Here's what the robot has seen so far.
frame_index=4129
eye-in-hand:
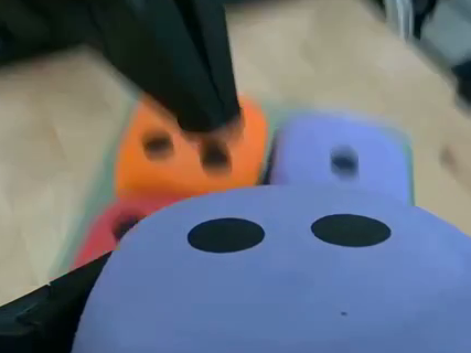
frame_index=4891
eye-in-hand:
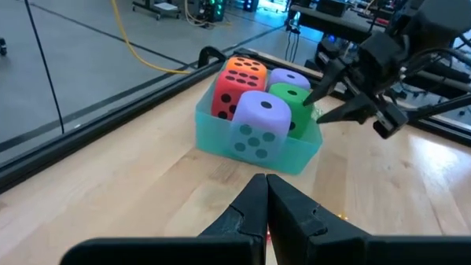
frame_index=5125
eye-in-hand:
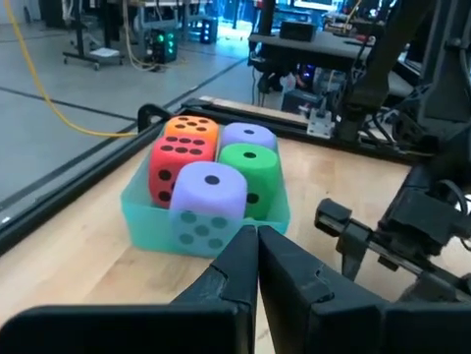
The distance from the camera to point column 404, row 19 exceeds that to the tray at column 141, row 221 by 16.4 centimetres.
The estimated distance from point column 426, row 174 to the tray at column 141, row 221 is 30.3 centimetres.
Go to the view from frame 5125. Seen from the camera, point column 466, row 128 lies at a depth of 29.3 centimetres.
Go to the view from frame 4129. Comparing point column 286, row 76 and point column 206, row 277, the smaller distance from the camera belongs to point column 206, row 277.
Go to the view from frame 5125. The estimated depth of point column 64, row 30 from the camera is 522.0 centimetres.
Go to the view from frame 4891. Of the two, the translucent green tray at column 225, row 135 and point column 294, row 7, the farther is point column 294, row 7.
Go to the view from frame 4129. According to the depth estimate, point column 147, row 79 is 10.4 centimetres from the camera.
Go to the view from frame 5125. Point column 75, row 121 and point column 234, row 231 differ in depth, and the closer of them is point column 234, row 231.
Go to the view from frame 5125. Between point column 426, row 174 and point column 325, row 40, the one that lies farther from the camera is point column 325, row 40.
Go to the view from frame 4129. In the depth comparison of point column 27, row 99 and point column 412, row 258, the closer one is point column 412, row 258.
